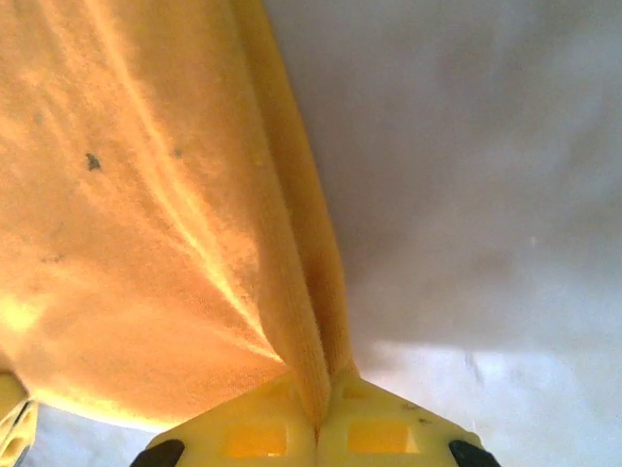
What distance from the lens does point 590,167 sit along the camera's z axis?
0.065 m

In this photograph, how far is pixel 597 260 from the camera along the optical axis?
72 millimetres

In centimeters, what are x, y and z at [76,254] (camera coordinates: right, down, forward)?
(-6.9, 0.6, 12.2)

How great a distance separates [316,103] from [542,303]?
0.189ft

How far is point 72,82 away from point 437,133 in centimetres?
7.6

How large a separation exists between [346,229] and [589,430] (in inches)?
2.78

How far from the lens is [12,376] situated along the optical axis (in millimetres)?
189

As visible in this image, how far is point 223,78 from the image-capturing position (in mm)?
77

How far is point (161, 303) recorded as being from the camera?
0.119 m

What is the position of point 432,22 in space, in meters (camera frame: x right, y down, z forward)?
(0.018, -0.032, 0.063)

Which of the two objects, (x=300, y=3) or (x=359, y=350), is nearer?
(x=300, y=3)

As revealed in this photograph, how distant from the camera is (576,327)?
8.0 centimetres

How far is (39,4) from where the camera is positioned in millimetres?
83

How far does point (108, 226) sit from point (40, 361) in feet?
0.321

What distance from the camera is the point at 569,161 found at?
65 mm

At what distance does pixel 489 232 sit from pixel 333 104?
37 mm

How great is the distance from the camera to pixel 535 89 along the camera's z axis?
0.062m

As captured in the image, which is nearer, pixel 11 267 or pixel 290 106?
pixel 290 106

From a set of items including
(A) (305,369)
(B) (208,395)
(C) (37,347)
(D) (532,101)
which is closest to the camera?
(D) (532,101)

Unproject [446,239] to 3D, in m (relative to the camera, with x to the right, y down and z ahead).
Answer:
(0.026, 0.001, 0.081)

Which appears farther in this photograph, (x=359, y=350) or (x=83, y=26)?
(x=359, y=350)

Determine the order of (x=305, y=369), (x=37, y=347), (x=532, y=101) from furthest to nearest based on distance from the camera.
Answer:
(x=37, y=347) → (x=305, y=369) → (x=532, y=101)
